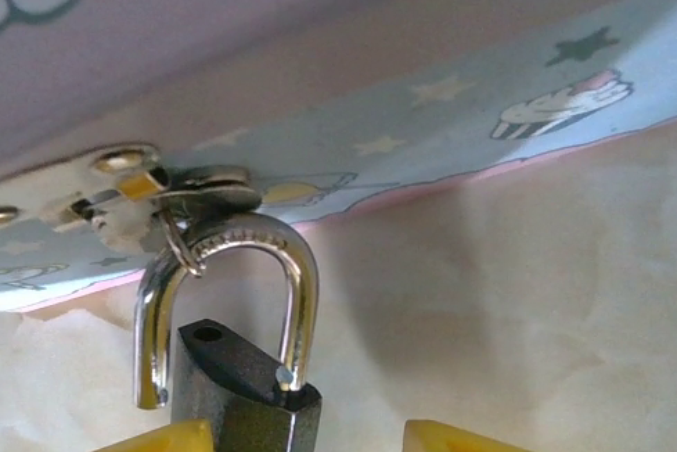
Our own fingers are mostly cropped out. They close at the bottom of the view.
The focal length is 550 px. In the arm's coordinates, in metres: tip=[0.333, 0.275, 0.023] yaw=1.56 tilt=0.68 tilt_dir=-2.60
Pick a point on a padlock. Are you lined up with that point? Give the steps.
Padlock: at (259, 447)
Spot straight below the gripper: (308, 447)
Error right in the picture ≈ -0.005 m
Error up in the picture ≈ 0.001 m
Picture right, in the arm's axes = (cos(yaw), sin(yaw)) = (cos(1.56), sin(1.56)) = (0.011, 1.000)
Picture up, in the arm's axes = (-sin(yaw), cos(yaw)) = (-1.000, 0.011)
Move = error right × picture right + error up × picture up = -0.005 × (0.011, 1.000) + 0.001 × (-1.000, 0.011) = (-0.001, -0.005) m
Target = tip + move = (0.333, 0.275) + (-0.001, -0.005) = (0.332, 0.270) m
Distance to move = √((-0.001)² + (-0.005)²) = 0.005 m
Lined up (within 0.02 m)? 0.005 < 0.02, so yes
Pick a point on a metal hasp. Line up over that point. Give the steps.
Metal hasp: at (103, 197)
Spot straight below the gripper: (308, 447)
Error right in the picture ≈ -0.004 m
Error up in the picture ≈ 0.035 m
Picture right, in the arm's axes = (cos(yaw), sin(yaw)) = (cos(1.56), sin(1.56)) = (0.011, 1.000)
Picture up, in the arm's axes = (-sin(yaw), cos(yaw)) = (-1.000, 0.011)
Move = error right × picture right + error up × picture up = -0.004 × (0.011, 1.000) + 0.035 × (-1.000, 0.011) = (-0.035, -0.004) m
Target = tip + move = (0.333, 0.275) + (-0.035, -0.004) = (0.298, 0.271) m
Distance to move = √((-0.035)² + (-0.004)²) = 0.035 m
Lined up to begin with (within 0.02 m)? 0.035 ≥ 0.02, so no
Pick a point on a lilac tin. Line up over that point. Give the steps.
Lilac tin: at (514, 83)
Spot straight below the gripper: (308, 447)
Error right in the picture ≈ 0.037 m
Error up in the picture ≈ 0.046 m
Picture right, in the arm's axes = (cos(yaw), sin(yaw)) = (cos(1.56), sin(1.56)) = (0.011, 1.000)
Picture up, in the arm's axes = (-sin(yaw), cos(yaw)) = (-1.000, 0.011)
Move = error right × picture right + error up × picture up = 0.037 × (0.011, 1.000) + 0.046 × (-1.000, 0.011) = (-0.046, 0.038) m
Target = tip + move = (0.333, 0.275) + (-0.046, 0.038) = (0.287, 0.313) m
Distance to move = √((-0.046)² + 0.038²) = 0.060 m
Lined up to begin with (within 0.02 m)? 0.060 ≥ 0.02, so no
